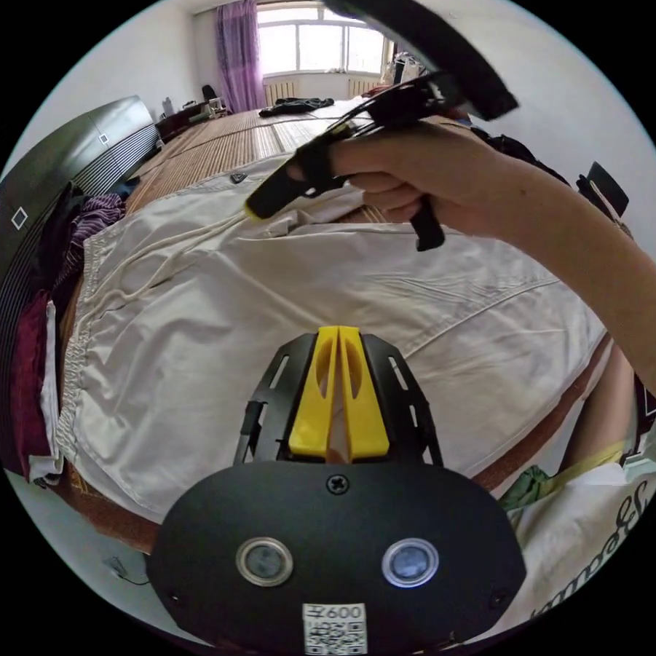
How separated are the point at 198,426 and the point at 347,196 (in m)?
0.55

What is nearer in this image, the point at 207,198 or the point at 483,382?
the point at 483,382

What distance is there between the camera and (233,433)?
234 millimetres

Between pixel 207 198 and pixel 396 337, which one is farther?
pixel 207 198

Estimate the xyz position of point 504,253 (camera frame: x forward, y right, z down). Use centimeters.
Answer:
(39.7, 46.4, -19.7)

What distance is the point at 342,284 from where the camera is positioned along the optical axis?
346mm

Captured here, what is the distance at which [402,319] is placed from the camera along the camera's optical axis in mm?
325

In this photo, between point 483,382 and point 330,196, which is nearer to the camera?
point 483,382

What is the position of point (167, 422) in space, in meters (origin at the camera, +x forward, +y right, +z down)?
(0.221, -0.230, 0.133)

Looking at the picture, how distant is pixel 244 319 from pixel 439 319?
1.056 feet

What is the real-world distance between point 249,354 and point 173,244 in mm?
318

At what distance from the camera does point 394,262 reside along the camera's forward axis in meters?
0.37

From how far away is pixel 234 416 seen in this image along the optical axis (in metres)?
0.24

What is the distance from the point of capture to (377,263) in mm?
366

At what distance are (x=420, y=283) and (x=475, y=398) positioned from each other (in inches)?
8.83

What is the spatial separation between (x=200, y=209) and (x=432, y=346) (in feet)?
1.99

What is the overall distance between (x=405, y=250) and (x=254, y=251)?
292 millimetres

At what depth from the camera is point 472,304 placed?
0.33m

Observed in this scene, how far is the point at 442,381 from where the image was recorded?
0.917 feet

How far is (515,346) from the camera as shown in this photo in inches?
11.40

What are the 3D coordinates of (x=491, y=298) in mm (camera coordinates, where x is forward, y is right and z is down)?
(335, 330, -60)
